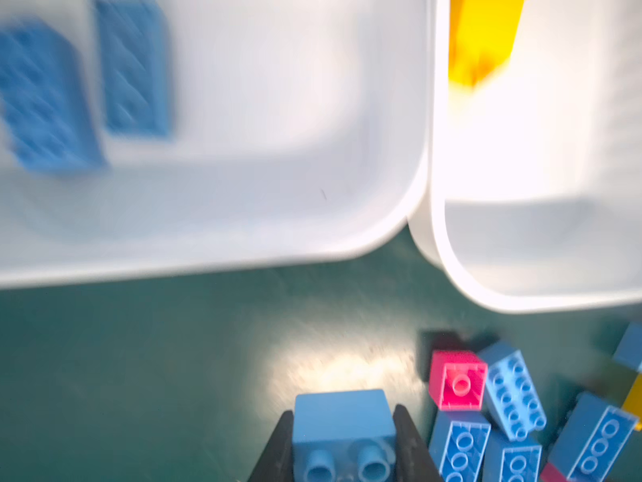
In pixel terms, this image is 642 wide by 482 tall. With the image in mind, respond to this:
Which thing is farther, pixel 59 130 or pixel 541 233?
pixel 541 233

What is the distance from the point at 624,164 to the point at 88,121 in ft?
1.060

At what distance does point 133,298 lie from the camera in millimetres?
188

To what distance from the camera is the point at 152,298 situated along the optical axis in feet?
0.618

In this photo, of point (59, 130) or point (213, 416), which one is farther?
point (213, 416)

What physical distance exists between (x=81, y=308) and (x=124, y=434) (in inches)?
3.60

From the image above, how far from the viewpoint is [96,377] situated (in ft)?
0.631

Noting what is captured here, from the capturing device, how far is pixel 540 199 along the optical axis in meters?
0.187

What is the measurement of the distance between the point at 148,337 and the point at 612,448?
1.195 ft

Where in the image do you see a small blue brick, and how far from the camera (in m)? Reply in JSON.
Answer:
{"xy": [342, 417], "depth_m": 0.077}

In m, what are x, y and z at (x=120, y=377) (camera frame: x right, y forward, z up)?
(-0.140, 0.193, -0.090)

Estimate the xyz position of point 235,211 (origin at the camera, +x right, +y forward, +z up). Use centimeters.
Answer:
(-5.5, 18.1, 1.7)

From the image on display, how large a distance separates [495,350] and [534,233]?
0.284 feet

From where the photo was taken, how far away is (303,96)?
177 mm

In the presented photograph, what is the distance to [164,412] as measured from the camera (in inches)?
7.72

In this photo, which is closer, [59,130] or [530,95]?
[59,130]

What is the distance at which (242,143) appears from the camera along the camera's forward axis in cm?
17.9

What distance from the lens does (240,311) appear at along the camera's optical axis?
19.1cm
